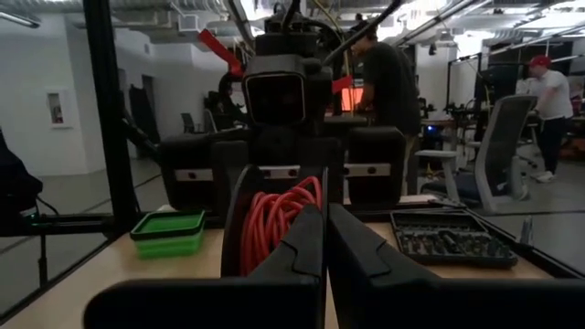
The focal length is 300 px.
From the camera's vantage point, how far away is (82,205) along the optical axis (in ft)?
10.583

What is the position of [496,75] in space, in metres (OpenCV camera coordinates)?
(2.342, -1.050, 3.436)

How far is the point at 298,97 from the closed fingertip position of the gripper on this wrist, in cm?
14.1

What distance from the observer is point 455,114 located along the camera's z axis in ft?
11.974

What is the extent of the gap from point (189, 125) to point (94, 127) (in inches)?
57.54

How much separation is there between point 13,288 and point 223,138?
1.506 feet

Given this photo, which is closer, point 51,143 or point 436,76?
point 51,143

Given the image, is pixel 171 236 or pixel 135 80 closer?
pixel 171 236

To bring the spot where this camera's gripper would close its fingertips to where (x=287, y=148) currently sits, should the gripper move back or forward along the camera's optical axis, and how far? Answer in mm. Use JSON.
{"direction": "forward", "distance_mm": 131}

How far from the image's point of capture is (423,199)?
0.741 meters

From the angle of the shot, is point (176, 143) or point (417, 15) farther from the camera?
point (417, 15)

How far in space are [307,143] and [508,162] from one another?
2.039 m

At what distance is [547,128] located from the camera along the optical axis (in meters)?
3.585

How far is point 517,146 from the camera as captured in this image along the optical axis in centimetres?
184.9

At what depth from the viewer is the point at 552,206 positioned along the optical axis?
9.570ft

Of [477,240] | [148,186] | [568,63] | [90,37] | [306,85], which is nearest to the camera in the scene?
[306,85]

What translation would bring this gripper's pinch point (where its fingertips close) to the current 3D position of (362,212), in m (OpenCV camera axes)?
(0.136, 0.085, 0.547)

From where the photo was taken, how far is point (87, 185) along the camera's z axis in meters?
3.997

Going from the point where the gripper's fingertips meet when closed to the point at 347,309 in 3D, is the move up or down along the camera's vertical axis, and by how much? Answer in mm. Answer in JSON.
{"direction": "down", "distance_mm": 18}

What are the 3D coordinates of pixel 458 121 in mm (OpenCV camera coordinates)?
(1974, -539, 3593)

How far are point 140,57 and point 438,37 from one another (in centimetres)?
507.5

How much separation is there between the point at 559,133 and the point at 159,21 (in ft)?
18.375

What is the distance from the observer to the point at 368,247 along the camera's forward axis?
0.071 m

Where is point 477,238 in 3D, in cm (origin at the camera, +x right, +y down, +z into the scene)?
(30.8, 12.4, 50.0)

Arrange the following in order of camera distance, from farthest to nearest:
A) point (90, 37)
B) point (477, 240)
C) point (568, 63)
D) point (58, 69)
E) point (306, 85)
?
point (568, 63) > point (58, 69) > point (90, 37) > point (477, 240) > point (306, 85)

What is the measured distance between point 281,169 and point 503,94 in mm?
4078

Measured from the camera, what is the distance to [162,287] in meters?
0.035
